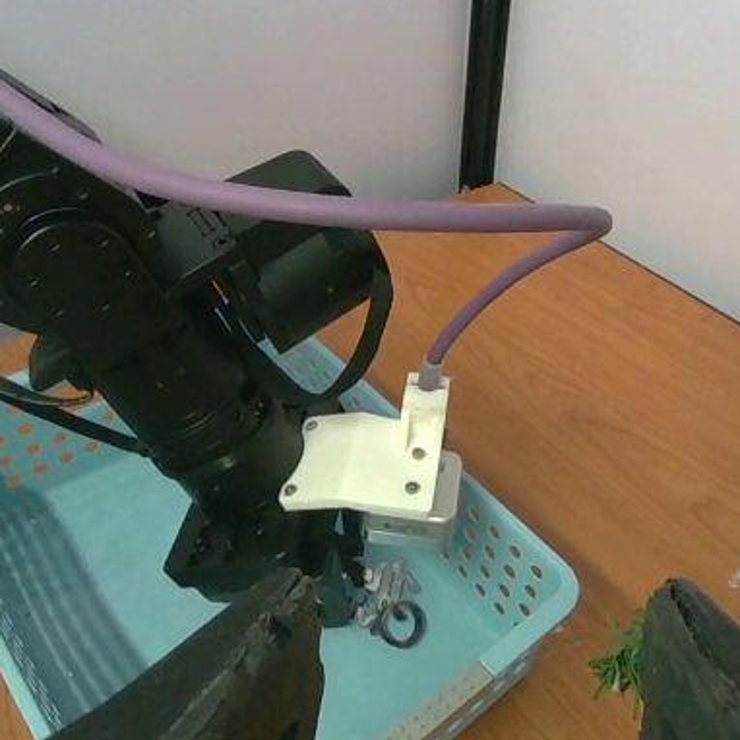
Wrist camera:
The sideways correction needed to align the end effector with the basket near (57, 525) is 25.2 cm to the left.
Along the tool axis, the basket near (57, 525) sits beyond the tool tip by 26.7 cm.
